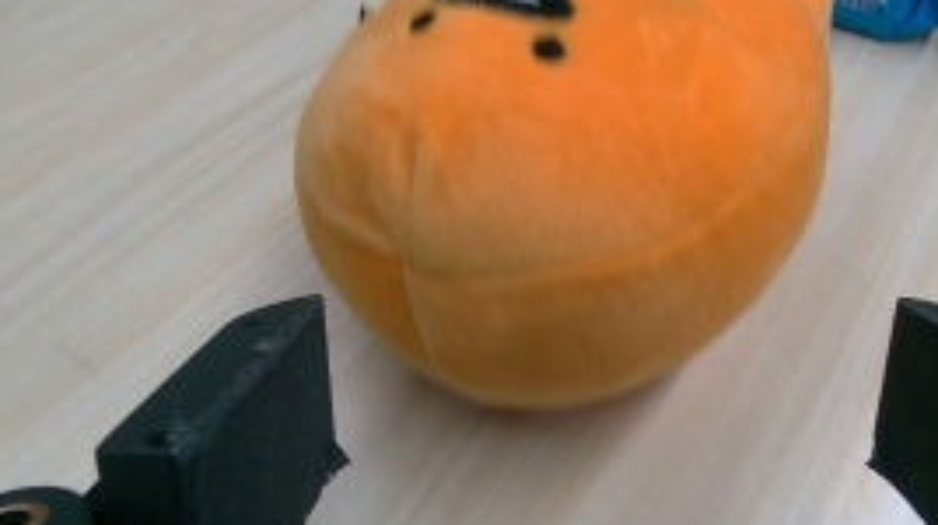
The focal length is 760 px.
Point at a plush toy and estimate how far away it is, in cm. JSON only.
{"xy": [561, 134], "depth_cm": 13.7}
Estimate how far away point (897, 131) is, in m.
0.288
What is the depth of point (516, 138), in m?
0.137
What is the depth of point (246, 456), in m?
0.074
